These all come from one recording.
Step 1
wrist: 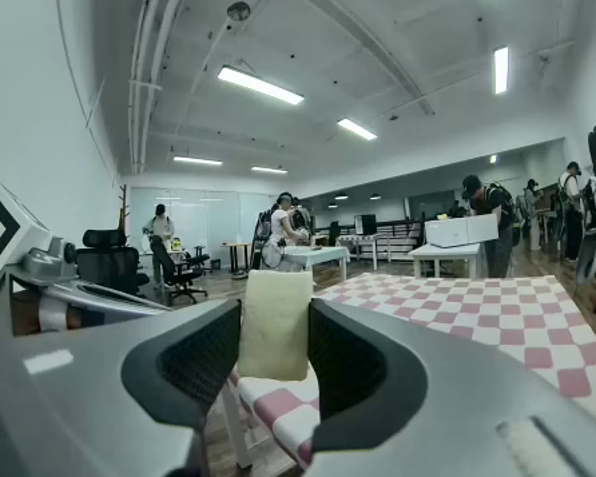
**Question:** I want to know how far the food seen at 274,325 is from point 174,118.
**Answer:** It's about 16.4 ft.

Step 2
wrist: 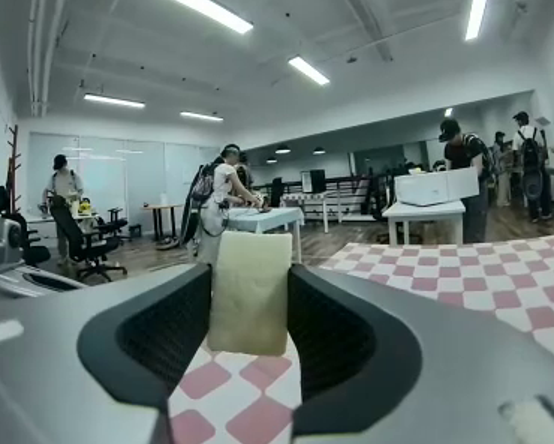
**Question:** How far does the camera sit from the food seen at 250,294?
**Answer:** 0.4 ft from the camera.

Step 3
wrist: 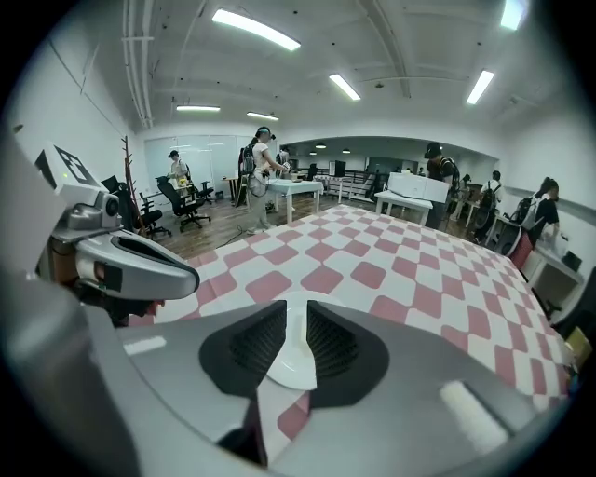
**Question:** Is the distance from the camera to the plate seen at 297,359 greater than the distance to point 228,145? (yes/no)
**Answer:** no

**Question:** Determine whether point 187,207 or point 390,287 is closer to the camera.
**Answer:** It's point 390,287.

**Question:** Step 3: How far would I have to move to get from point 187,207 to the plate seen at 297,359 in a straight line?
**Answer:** It comes to 9.7 ft.

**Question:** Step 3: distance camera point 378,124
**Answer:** Depth: 10.4 ft.

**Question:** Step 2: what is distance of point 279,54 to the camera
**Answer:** Depth: 11.7 ft.

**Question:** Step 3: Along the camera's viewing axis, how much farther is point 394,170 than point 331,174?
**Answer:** Point 394,170 sits 2.5 ft further back.

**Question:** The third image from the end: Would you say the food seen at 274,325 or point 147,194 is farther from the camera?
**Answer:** The more distant is point 147,194.

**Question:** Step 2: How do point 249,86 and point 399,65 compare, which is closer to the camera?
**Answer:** Going with point 399,65.

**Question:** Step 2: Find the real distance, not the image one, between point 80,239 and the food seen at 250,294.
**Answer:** 10.2 ft or so.

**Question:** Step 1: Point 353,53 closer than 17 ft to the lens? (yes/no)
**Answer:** yes

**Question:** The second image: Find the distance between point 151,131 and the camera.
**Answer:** 16.0 ft.

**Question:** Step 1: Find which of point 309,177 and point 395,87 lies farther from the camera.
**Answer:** Point 309,177 is further.

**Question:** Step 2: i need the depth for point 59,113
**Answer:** Point 59,113 sits about 10.5 ft away.

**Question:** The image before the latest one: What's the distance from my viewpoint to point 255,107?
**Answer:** Around 18.4 ft.

